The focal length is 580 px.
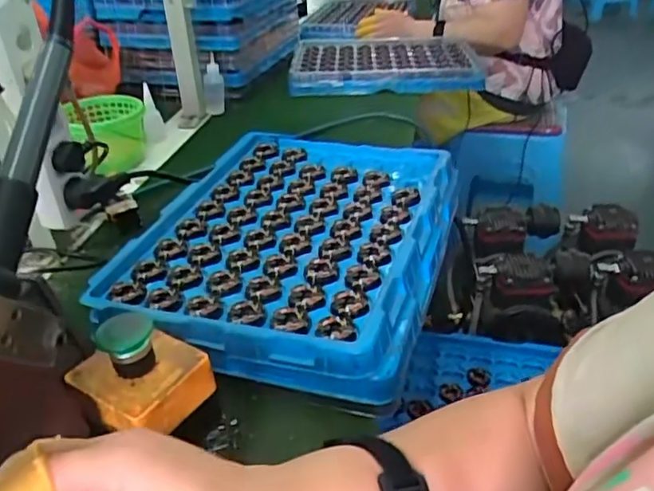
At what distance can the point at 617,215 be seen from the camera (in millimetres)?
1055

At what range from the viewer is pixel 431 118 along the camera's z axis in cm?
139.4

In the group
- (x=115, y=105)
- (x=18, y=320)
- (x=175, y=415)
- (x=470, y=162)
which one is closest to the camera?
(x=18, y=320)

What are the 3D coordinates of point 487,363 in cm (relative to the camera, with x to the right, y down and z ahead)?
(24.0, 17.7, 87.1)

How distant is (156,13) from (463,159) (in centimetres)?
85.4

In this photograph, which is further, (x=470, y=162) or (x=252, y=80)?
(x=470, y=162)

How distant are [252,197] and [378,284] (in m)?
0.215

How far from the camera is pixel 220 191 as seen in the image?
2.189ft

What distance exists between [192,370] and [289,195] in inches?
11.07

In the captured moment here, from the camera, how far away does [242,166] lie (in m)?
0.717

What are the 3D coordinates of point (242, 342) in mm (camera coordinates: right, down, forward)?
(-65, 75, 449)

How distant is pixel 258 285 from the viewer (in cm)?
50.9

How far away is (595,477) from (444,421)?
0.325 ft

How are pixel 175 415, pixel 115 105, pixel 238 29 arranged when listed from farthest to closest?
pixel 238 29, pixel 115 105, pixel 175 415

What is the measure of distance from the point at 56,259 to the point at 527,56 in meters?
1.227

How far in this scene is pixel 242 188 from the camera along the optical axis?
66.7 cm

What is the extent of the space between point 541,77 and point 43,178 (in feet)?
4.219

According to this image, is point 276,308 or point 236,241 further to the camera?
point 236,241

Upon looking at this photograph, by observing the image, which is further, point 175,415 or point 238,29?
point 238,29

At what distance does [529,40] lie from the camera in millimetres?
1430

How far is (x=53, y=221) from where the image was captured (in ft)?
2.066

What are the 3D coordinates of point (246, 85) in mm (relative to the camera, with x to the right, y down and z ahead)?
(-149, -298, 1086)

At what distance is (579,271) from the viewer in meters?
0.941
